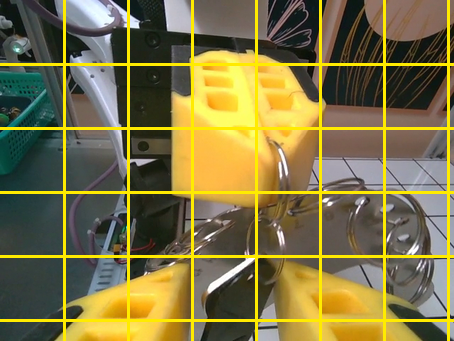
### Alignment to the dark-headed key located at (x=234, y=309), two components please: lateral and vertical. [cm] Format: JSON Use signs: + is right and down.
{"right_cm": 0.0, "down_cm": 0.3}

